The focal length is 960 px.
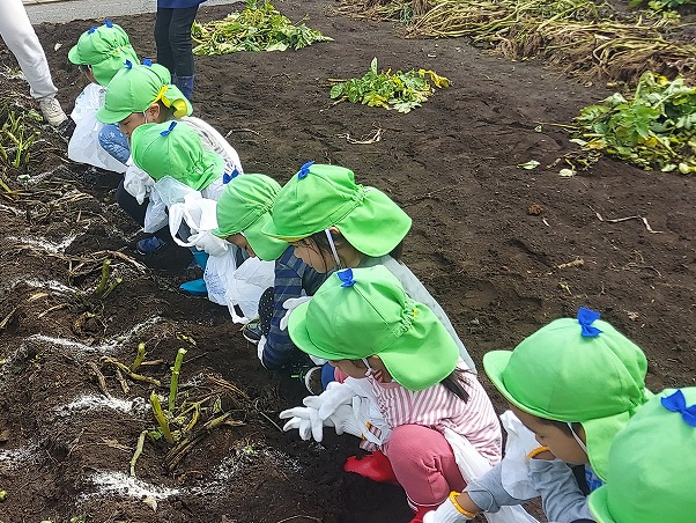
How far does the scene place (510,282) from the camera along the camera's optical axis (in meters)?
3.72

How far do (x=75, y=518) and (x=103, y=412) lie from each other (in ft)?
1.73

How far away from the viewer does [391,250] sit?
2733mm

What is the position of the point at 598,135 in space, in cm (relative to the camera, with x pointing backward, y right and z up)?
(-505, 124, 63)

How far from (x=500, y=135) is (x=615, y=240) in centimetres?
127

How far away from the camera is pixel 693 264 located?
3.86 m

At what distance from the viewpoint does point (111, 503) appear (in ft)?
8.30

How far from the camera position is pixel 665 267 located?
3836 mm

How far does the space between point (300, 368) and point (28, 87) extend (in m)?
4.04

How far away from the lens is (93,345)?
343 centimetres

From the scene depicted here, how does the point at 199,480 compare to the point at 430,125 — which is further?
the point at 430,125

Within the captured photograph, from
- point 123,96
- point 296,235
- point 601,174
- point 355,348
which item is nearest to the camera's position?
point 355,348

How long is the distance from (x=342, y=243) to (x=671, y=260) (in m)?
1.74

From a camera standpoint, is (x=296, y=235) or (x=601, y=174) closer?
(x=296, y=235)

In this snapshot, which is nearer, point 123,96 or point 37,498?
point 37,498

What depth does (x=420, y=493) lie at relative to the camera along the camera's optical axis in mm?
2383

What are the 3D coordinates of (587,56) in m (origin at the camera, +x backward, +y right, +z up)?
(-6.30, 1.49, 1.29)

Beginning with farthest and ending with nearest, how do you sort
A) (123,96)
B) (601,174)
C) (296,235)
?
(601,174)
(123,96)
(296,235)

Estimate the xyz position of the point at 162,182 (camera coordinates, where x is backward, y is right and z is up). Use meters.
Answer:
(-3.71, -0.73, 0.31)

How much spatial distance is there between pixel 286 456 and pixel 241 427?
0.19 meters

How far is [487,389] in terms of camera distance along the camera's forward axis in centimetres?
326

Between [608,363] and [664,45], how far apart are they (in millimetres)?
4808

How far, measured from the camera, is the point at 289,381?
317 centimetres
